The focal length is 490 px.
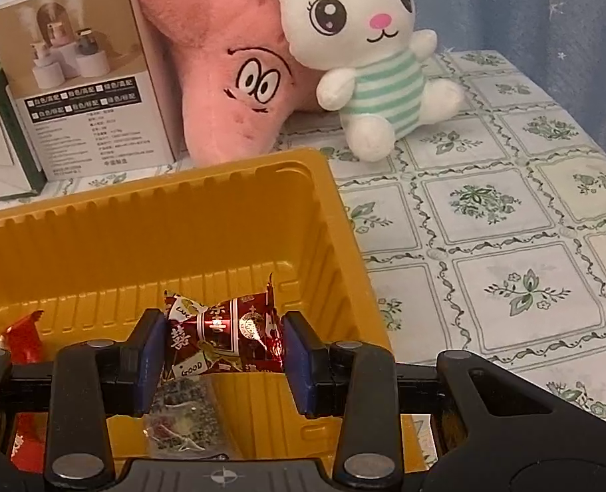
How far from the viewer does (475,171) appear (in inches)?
14.88

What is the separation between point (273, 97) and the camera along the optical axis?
1.322ft

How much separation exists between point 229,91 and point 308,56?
0.234ft

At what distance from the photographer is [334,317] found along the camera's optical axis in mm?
237

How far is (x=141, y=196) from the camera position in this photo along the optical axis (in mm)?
284

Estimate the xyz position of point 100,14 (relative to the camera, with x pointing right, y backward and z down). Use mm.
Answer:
(-157, -340, -183)

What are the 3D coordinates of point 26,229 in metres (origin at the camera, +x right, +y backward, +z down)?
(-0.176, -0.283, -0.008)

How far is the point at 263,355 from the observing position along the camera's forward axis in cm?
13.6

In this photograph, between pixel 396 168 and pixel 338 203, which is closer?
pixel 338 203

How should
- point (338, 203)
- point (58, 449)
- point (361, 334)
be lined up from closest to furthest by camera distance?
point (58, 449) < point (361, 334) < point (338, 203)

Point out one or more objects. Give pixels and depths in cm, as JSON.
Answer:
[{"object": "red candy", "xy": [223, 332], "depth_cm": 13.6}, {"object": "yellow tray", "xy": [118, 223], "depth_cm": 29.1}]

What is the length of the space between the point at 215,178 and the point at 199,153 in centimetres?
9.9

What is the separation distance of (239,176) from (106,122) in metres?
0.191

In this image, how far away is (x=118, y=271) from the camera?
1.013ft

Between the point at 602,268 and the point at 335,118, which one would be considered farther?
the point at 335,118

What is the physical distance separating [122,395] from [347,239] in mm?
163

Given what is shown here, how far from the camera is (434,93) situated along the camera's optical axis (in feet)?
1.290

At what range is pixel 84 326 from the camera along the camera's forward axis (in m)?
0.296
